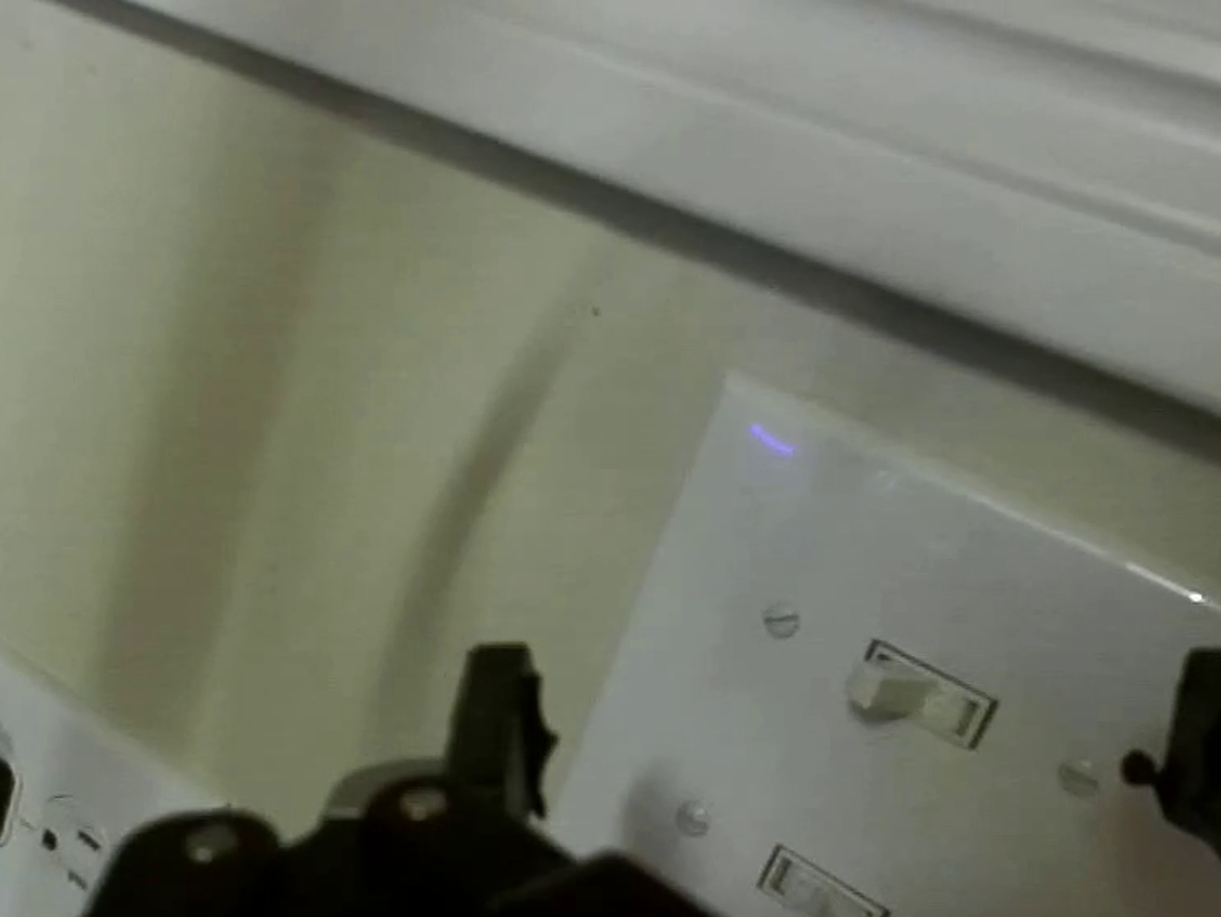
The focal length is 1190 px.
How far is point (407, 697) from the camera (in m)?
0.278
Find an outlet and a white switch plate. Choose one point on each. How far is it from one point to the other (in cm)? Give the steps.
Outlet: pixel (103, 787), depth: about 32.4 cm
White switch plate: pixel (1008, 857), depth: about 22.0 cm
Offset in the image plane: about 21.3 cm
Depth offset = 32.4 - 22.0 = 10.4 cm
Straight-line distance = sqrt(offset in the image plane^2 + depth offset^2) = sqrt(21.3^2 + 10.4^2) = 23.7 cm
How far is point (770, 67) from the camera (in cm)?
22.3
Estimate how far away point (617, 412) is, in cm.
24.9
